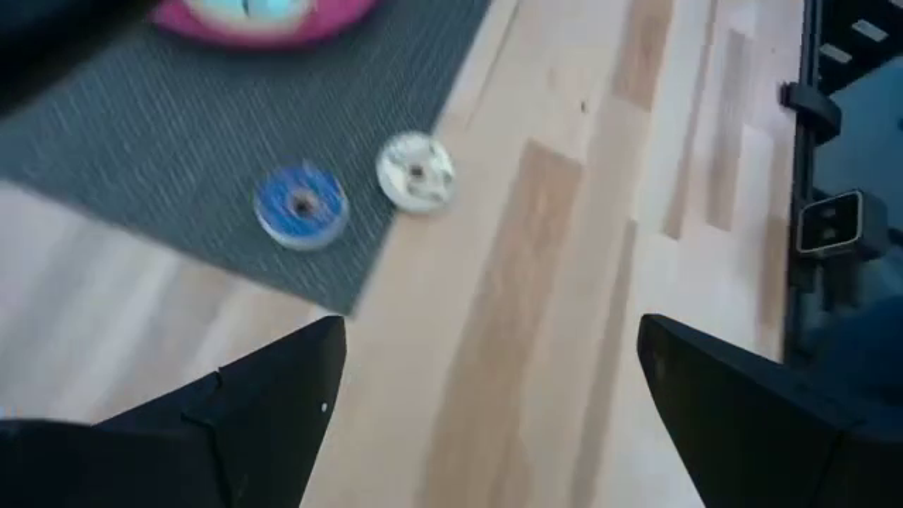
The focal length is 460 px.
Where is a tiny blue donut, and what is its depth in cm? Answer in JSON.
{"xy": [302, 202], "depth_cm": 26.0}
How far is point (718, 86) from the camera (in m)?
0.398
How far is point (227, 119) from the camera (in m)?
0.276
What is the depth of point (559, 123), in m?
0.340
